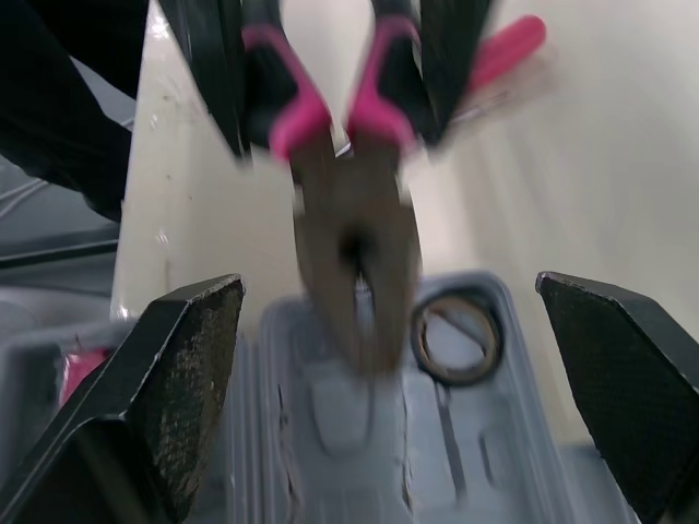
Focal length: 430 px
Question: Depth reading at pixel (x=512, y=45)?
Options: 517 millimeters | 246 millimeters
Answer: 246 millimeters

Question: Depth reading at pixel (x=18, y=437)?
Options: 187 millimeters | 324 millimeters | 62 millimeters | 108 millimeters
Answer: 187 millimeters

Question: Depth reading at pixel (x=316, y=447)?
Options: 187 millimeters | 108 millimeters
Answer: 187 millimeters

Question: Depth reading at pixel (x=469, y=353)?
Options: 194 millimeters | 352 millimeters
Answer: 194 millimeters

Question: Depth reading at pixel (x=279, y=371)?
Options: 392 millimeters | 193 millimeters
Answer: 193 millimeters

